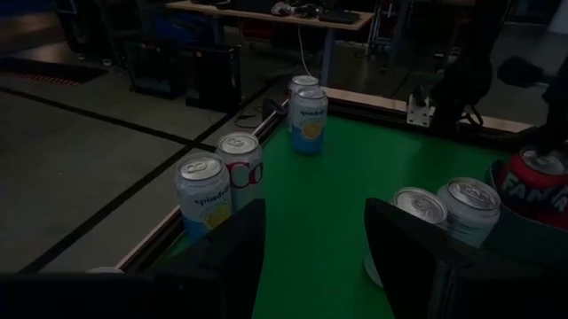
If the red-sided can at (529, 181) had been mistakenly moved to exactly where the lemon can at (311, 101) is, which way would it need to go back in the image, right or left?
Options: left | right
right
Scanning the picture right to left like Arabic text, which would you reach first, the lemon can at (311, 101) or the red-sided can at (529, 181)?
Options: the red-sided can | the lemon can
the red-sided can
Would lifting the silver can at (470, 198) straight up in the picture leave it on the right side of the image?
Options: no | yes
yes
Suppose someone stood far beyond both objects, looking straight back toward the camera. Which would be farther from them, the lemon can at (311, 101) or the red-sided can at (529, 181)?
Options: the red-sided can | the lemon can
the red-sided can
